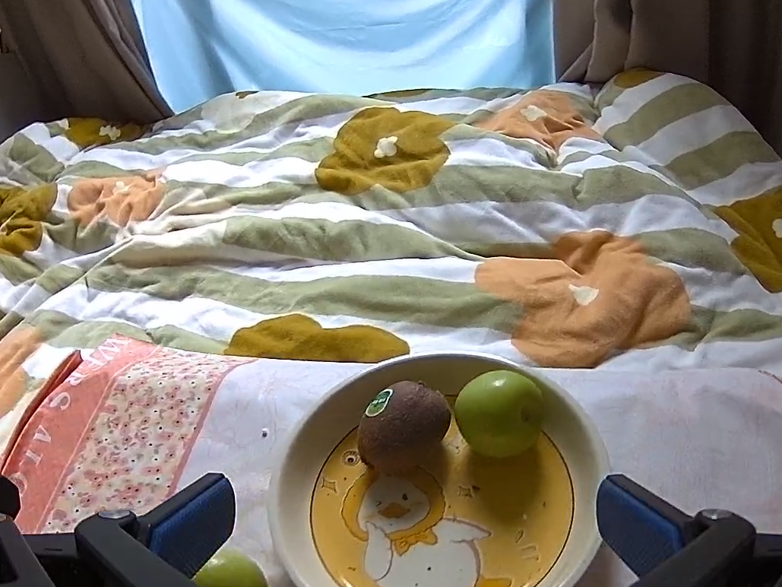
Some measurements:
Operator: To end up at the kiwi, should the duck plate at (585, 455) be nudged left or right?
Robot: left
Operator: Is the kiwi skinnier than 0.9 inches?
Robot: no
